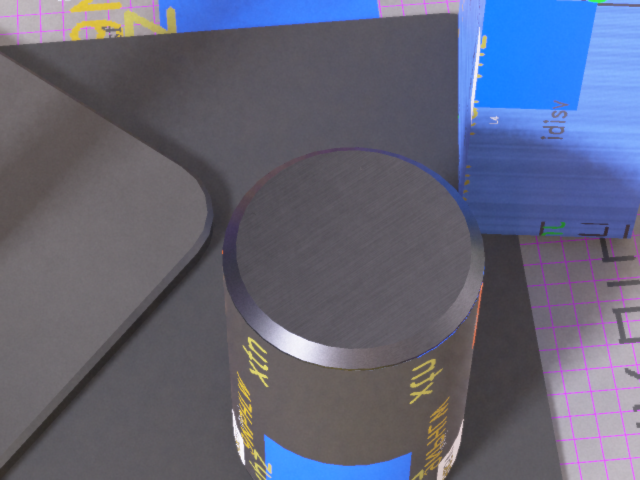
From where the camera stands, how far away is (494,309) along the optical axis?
0.664m

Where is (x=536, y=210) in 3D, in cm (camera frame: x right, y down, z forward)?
(7.4, -1.0, 66.6)

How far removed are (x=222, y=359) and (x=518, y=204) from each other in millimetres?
113

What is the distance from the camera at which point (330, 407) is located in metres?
0.550

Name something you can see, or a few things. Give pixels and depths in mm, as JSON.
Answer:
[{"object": "can", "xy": [351, 318], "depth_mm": 534}]

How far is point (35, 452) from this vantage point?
2.081 ft

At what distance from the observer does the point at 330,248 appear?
54.7 cm

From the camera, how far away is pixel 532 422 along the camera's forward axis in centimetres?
64.1

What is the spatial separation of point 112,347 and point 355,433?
118 millimetres

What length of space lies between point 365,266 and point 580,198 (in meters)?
0.140

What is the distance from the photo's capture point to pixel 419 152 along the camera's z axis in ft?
2.295

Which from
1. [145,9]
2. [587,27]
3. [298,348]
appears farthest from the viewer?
[145,9]

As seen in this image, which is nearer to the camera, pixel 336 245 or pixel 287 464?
pixel 336 245

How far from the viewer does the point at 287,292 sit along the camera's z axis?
53.9 centimetres

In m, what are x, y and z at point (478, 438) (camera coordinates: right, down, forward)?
(0.052, 0.065, 0.638)

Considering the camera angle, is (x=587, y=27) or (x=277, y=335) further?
(x=587, y=27)

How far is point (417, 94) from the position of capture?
2.341 ft

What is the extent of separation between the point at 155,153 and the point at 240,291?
157 millimetres
